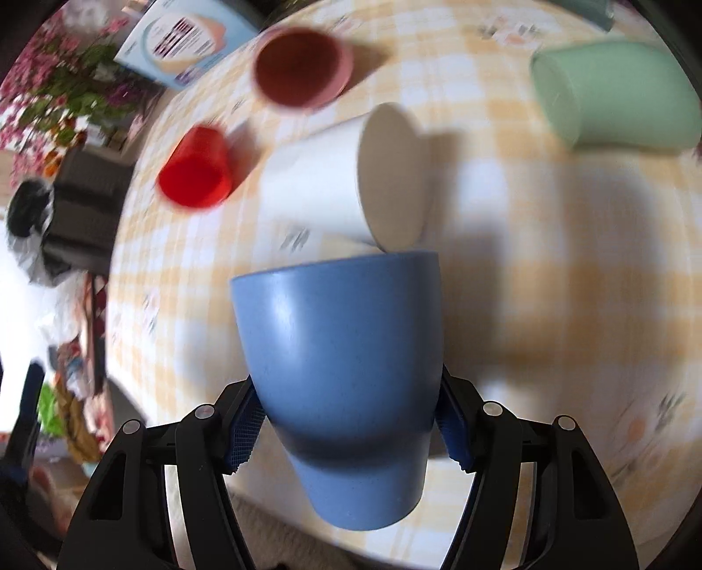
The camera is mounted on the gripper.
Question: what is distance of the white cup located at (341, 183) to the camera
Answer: Roughly 91mm.

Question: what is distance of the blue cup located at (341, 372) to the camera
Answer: Roughly 67mm.

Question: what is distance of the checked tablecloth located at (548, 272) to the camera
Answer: Roughly 103mm.

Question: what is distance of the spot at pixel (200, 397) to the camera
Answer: Roughly 202mm.

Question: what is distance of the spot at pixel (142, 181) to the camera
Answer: Roughly 363mm.

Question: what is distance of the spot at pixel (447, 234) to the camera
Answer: Roughly 128mm.

